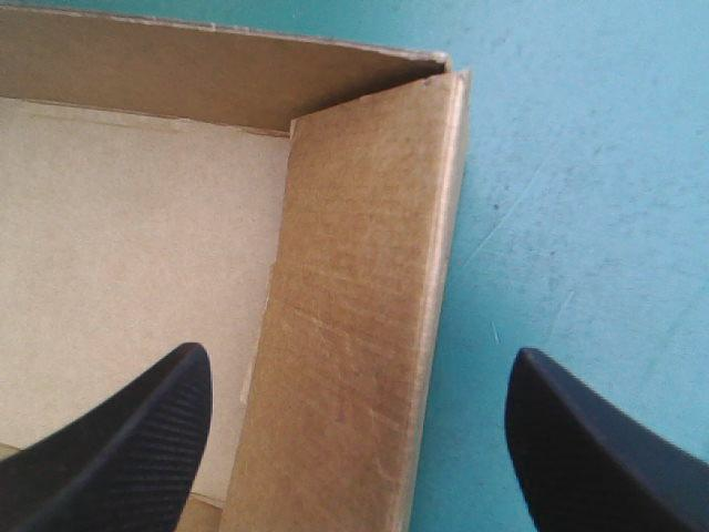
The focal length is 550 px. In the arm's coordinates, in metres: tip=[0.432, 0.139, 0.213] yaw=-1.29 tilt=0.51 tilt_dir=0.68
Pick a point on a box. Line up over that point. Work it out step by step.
Box: at (239, 191)
Going straight down, the gripper lands at: (413, 341)
Gap right in the picture ≈ -0.084 m
Gap up in the picture ≈ 0.069 m
Picture right, in the arm's axes = (cos(yaw), sin(yaw)) = (cos(-1.29), sin(-1.29)) = (0.277, -0.961)
Picture up, in the arm's axes = (-sin(yaw), cos(yaw)) = (0.961, 0.277)
Move = gap right × picture right + gap up × picture up = -0.084 × (0.277, -0.961) + 0.069 × (0.961, 0.277) = (0.043, 0.100) m
Goal = tip + move = (0.432, 0.139) + (0.043, 0.100) = (0.475, 0.239) m
Distance to move = √(0.043² + 0.100²) = 0.109 m
Lined up to begin with (within 0.02 m)? 0.109 ≥ 0.02, so no
